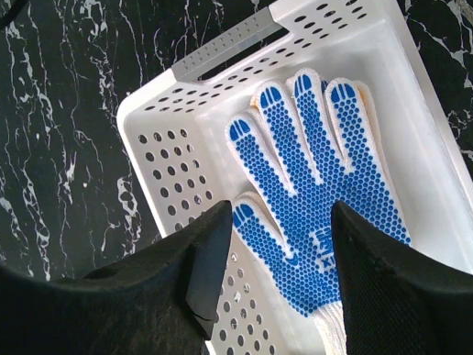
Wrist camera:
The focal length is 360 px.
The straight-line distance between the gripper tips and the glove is 12.3 cm.
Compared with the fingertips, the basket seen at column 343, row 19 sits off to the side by 4.0 cm to the right.
